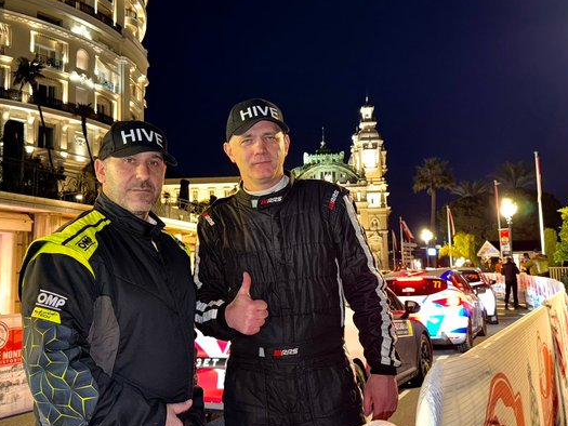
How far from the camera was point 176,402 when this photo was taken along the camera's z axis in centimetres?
237

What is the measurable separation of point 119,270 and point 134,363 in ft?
1.29

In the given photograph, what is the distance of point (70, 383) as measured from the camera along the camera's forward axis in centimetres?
197

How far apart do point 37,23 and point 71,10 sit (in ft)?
10.9

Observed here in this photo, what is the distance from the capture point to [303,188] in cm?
320

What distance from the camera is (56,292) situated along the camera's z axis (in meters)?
2.08

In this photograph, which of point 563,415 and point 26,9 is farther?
point 26,9

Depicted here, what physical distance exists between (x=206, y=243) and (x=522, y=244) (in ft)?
226

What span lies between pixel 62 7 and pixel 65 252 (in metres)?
43.5

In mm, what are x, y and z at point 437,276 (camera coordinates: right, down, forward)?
(3179, 1313, 11533)

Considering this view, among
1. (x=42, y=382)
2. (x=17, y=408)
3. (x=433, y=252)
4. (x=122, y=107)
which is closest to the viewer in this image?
(x=42, y=382)

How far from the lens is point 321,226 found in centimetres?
307

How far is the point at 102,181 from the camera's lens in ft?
9.06

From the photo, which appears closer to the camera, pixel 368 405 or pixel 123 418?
pixel 123 418

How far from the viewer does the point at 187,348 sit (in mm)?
2528

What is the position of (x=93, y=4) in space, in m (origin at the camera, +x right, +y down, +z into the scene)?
(-15.70, -17.16, 43.78)

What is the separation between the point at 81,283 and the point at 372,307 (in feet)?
5.31

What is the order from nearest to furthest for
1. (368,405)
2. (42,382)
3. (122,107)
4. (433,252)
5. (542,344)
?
1. (42,382)
2. (368,405)
3. (542,344)
4. (122,107)
5. (433,252)

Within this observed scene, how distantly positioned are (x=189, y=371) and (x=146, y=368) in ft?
0.97

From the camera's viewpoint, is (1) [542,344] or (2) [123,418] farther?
(1) [542,344]

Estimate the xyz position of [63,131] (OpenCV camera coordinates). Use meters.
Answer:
(-17.15, -6.34, 41.28)

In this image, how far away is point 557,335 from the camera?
5120 millimetres

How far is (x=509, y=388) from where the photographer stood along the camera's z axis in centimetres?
252
